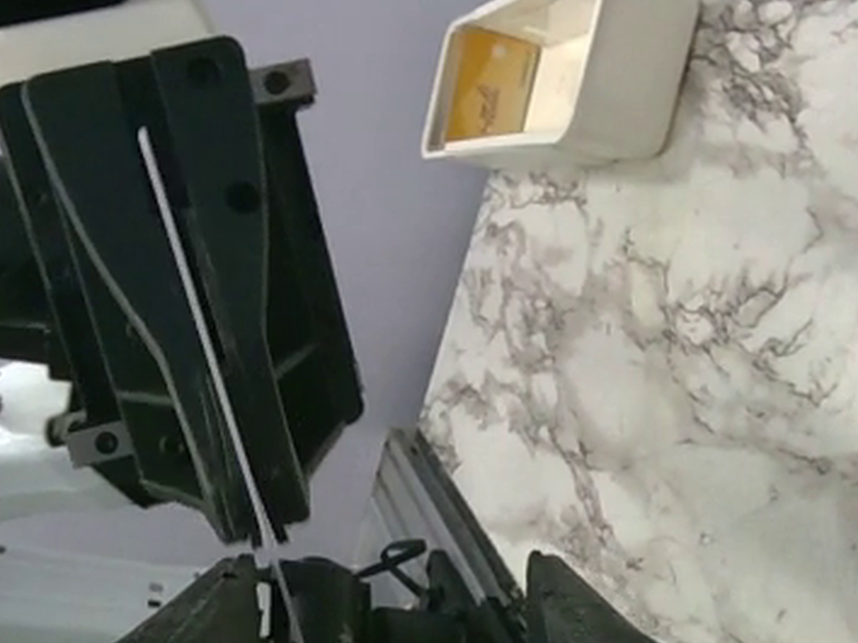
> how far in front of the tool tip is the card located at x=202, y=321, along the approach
Approximately 6.6 centimeters.
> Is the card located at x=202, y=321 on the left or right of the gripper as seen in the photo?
The answer is left.
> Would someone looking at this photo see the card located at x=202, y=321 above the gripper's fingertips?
Yes.
